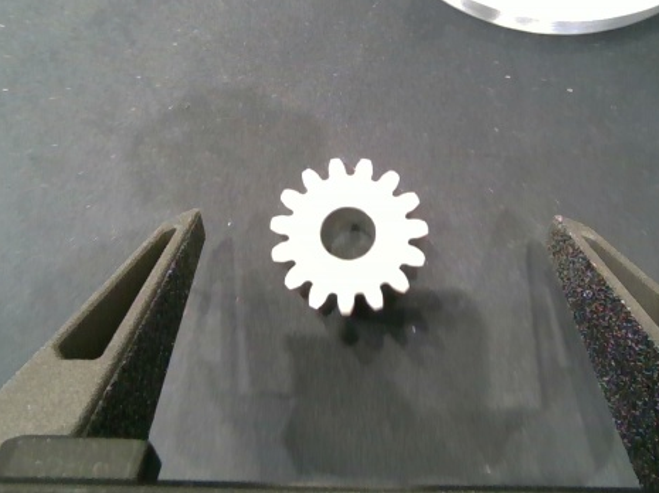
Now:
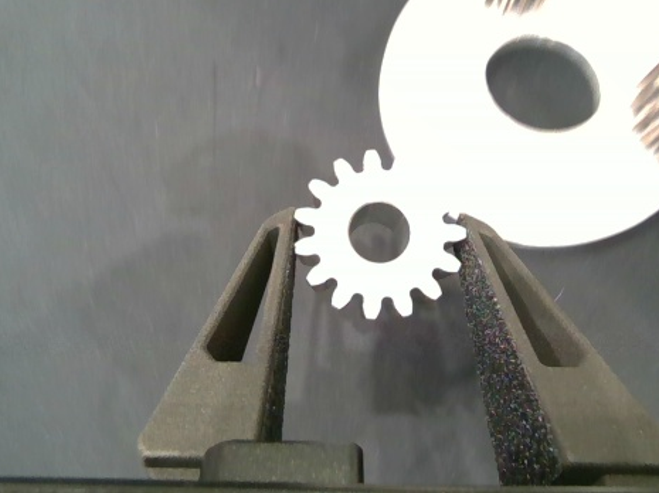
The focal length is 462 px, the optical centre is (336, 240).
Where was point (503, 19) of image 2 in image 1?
out of view
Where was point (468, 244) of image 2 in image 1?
on the gripper
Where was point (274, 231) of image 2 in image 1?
on the gripper
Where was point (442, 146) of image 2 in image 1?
out of view
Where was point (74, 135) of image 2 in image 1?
out of view
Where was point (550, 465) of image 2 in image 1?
on the gripper
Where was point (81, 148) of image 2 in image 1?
out of view
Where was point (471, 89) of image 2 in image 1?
out of view
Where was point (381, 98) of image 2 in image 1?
out of view
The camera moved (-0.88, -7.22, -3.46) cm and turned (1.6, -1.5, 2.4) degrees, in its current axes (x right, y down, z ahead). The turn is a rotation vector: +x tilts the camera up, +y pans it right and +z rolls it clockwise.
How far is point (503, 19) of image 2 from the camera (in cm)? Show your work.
Match in image 1: out of view, so can't triangulate
Depth by eye: about 21.4 cm
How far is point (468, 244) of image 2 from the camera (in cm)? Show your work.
Match in image 1: it moves with the camera, so can't triangulate
Depth by eye: about 10.7 cm
